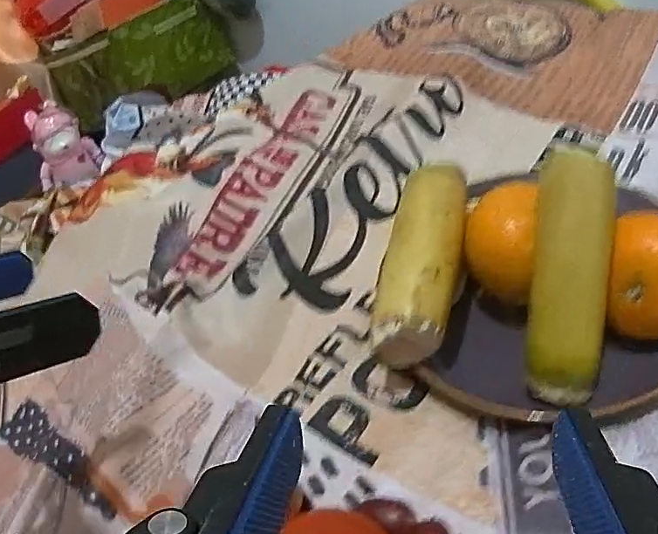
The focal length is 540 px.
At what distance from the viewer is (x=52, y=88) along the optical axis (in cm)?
148.9

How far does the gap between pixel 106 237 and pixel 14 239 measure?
447 millimetres

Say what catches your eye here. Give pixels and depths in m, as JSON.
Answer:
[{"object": "dark round plate", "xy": [649, 387], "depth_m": 0.207}]

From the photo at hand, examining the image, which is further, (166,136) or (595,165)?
(166,136)

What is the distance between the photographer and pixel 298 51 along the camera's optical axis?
158.7 centimetres

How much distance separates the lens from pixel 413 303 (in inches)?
9.40

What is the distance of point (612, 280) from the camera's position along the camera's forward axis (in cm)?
22.7

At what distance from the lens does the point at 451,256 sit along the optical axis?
25.7 centimetres

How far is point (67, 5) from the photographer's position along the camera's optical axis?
1317 mm

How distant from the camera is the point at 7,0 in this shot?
4.444ft

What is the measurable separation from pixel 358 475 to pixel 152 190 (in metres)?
0.291

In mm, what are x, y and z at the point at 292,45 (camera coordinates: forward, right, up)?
(1585, -131, 684)

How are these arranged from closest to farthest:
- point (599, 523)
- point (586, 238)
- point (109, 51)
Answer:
point (599, 523)
point (586, 238)
point (109, 51)

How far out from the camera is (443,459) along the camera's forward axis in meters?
0.230

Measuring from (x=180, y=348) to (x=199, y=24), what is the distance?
145.1 centimetres

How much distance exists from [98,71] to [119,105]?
82.7 cm

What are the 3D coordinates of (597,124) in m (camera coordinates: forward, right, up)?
(0.407, 0.223, 0.124)
